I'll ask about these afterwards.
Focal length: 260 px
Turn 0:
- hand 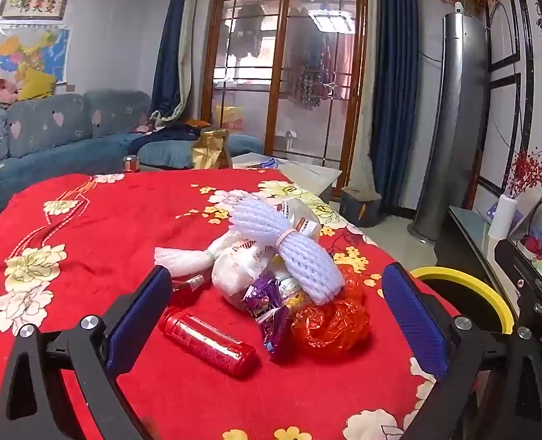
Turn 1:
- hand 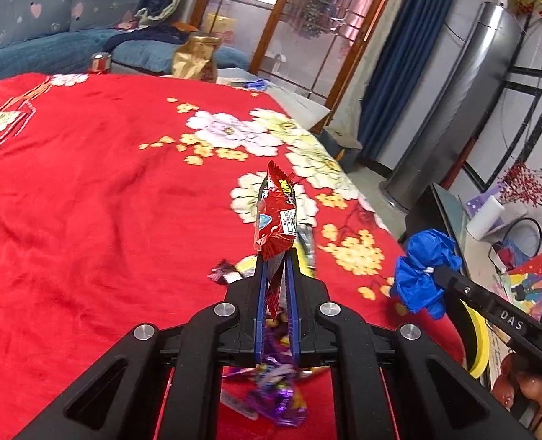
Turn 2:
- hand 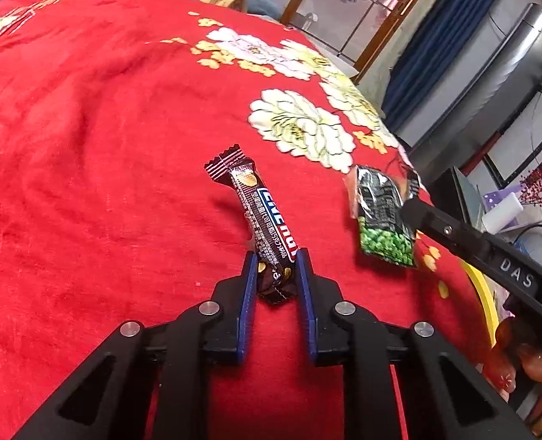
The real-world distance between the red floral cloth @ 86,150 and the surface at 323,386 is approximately 17.9cm.
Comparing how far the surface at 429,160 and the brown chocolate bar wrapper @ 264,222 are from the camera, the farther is the surface at 429,160.
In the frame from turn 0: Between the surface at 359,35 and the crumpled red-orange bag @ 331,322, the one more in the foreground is the crumpled red-orange bag @ 331,322.
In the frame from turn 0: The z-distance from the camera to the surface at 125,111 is 238.7cm.
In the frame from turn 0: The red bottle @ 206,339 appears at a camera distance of 21.0cm.
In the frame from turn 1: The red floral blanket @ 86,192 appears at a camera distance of 21.0cm.
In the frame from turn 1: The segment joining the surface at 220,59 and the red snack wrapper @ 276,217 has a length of 187.6cm.
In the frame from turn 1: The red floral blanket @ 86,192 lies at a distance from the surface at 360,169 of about 208.4cm.
